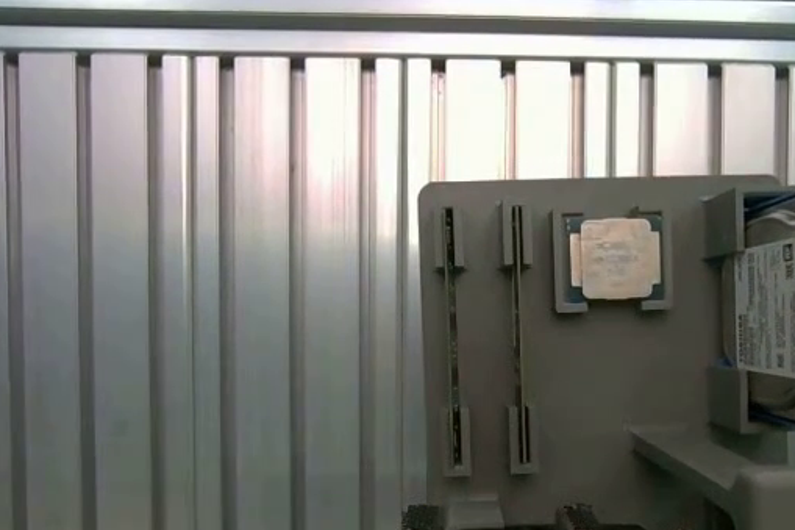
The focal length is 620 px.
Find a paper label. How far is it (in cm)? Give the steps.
Position in the image: (777, 300)
Edge pixels: (776, 243), (778, 374)
Apparent size = √((778 − 776)² + (374 − 243)²) = 131 px
Actual size ≈ 6.1 cm
Distance from the camera = focal length × actual size ÷ apparent size = 620 × 6.1 ÷ 131 = 28.9 cm
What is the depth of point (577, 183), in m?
0.343
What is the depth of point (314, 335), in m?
0.351
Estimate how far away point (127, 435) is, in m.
0.349
